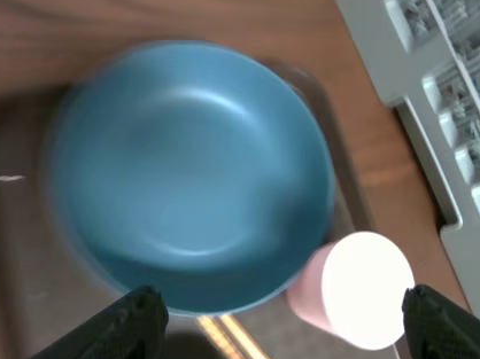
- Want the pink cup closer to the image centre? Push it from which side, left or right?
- Right
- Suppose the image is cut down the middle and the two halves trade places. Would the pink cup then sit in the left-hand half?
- Yes
